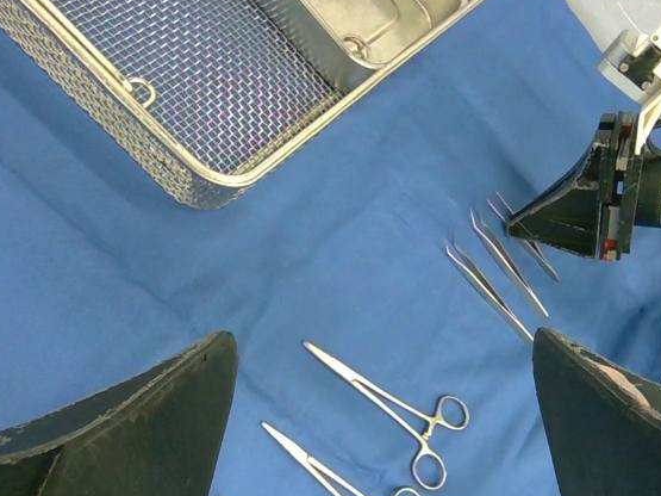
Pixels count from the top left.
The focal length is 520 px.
> The blue cloth at (x=56, y=277) sideways from the fingers: how far (inches)? A rough figure will do. Tell me briefly.
About 7 inches to the left, I think.
> Does the slim scissor-like instrument at (x=365, y=386) lie closer than 4 inches to the tips of the claw? (yes/no)
no
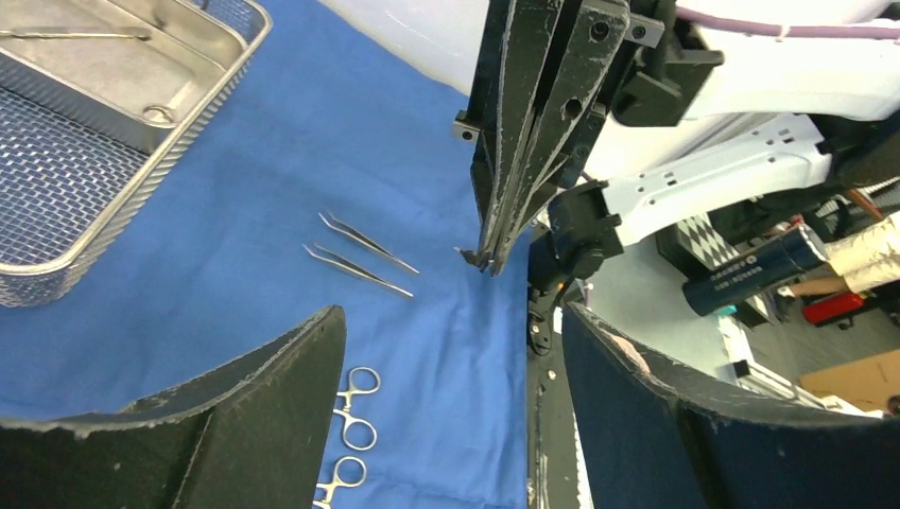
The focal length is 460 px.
> The blue cloth at (x=326, y=137) sideways from the fingers: how far (inches)? A rough figure will do. Tell me briefly.
About 6 inches to the left, I think.
> Does the tray at (x=91, y=147) lie closer than 30 inches to the tips of the claw? (yes/no)
yes
